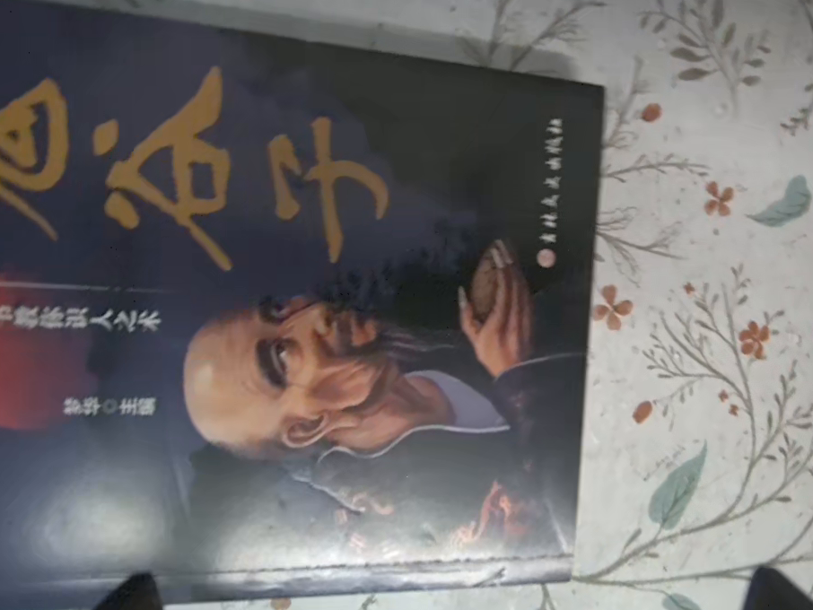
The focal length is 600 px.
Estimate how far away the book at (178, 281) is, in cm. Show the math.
Real span ~ 14.4 cm
Opposite edges: (160, 585), (195, 24)
Span in the image = sqrt((195 - 160)**2 + (585 - 24)**2) = 562 px
Depth = focal length * real span / span in the image = 600 * 14.4 / 562 = 15.4 cm
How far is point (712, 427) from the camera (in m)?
0.216
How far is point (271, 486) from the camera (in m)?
0.173
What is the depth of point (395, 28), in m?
0.190
